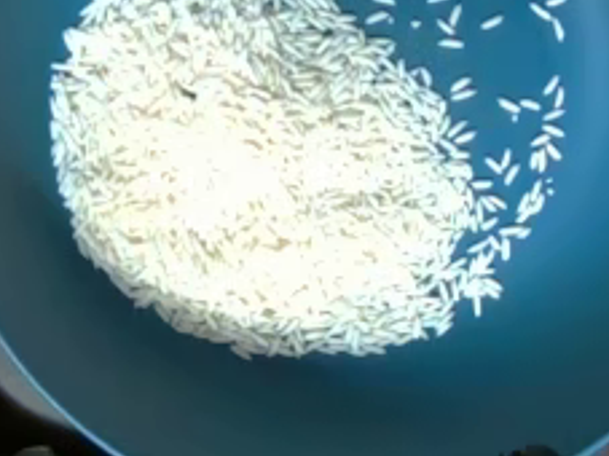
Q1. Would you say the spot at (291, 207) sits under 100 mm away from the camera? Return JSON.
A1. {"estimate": false}

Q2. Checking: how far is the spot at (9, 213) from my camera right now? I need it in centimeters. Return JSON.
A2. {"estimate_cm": 21.2}

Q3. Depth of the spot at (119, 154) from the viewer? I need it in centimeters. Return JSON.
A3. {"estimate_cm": 23.1}

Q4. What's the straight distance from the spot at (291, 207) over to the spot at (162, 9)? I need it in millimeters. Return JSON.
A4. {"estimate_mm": 63}

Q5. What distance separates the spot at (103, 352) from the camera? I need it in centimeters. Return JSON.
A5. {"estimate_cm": 22.2}

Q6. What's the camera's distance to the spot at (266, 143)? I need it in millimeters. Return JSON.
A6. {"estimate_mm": 235}

